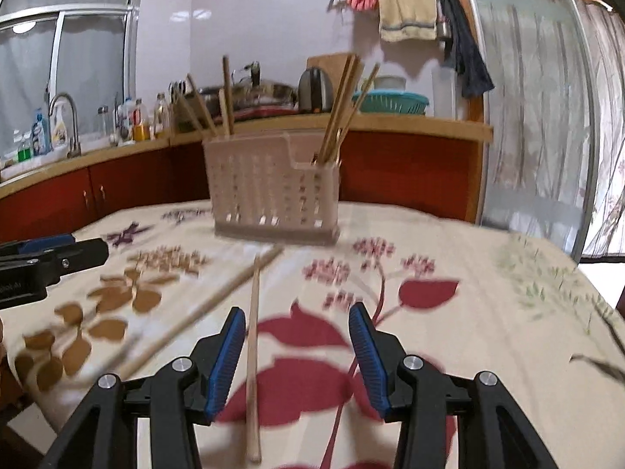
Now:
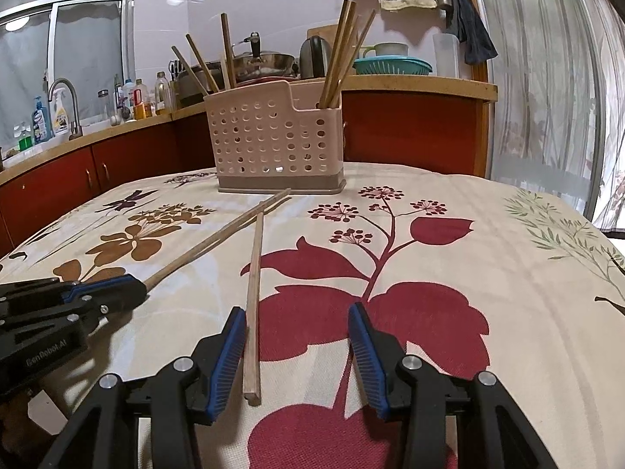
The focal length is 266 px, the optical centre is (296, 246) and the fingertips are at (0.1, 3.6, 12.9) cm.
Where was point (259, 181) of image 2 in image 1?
[255, 231]
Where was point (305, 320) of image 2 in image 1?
[298, 390]
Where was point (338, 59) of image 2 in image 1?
[338, 115]
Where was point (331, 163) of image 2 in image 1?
[326, 219]
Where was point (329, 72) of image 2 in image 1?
[329, 125]
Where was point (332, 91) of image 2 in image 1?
[331, 146]
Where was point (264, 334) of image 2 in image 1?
[262, 403]
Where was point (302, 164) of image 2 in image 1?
[297, 217]
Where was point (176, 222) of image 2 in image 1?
[175, 270]
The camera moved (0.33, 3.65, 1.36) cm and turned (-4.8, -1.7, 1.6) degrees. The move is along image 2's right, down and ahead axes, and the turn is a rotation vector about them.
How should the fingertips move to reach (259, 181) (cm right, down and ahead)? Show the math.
In image 1: (255, 231)
Lens distortion: small
Without the rotation = (255, 231) rotated by (4.8, 1.7, -1.6) degrees = (262, 210)
Shift in y = 210 − 181 = 29 px
Pixels from centre = 210 − 246 = -36 px
Depth = (focal length × move down − pixels from centre × move ahead) ÷ shift = (266 × 3.65 − (-36) × 1.36) ÷ 29 = (970.9 − (-48.96)) ÷ 29 = 1019.86 ÷ 29 = 35.2 cm
Right of the camera ≈ -5.0 cm
Down from the camera ≈ -8.8 cm
Offset = (right, down, depth) − fingertips = (-5.0, -8.8, 35.2) − (0.1, 3.6, 12.9) = (-5.1, -12.4, 22.3) cm
If I closed now, would that point be between the fingertips? no
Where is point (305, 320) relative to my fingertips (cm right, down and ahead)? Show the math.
In image 1: (298, 390)
Lens distortion: too large to triangulate
Depth ≈ 14.0 cm
Right of the camera = (x − centre x) × depth ÷ focal length = (305 − 296) × 14.0 ÷ 266 = 0.5 cm
Down from the camera = (y − centre y) × depth ÷ focal length = (320 − 246) × 14.0 ÷ 266 = 3.9 cm
Offset = (right, down, depth) − fingertips = (0.5, 3.9, 14.0) − (0.1, 3.6, 12.9) = (0.4, 0.3, 1.1) cm
If I closed now, would that point be between the fingertips? maybe
